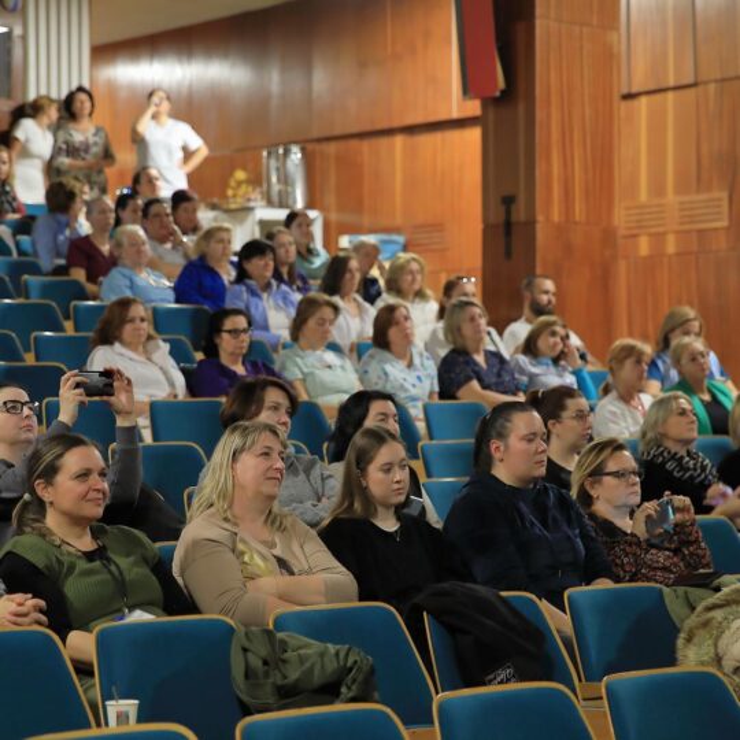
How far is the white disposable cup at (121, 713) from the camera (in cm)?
369.6
